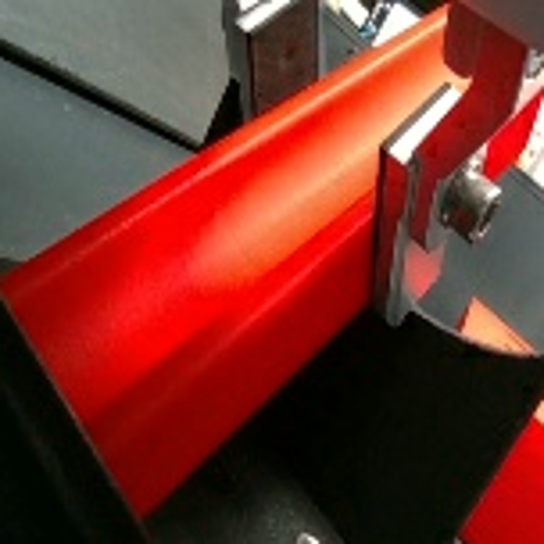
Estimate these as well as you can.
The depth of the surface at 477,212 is 11 centimetres.
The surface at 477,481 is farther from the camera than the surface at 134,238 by 3 centimetres.
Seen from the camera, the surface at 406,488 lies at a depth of 14 centimetres.
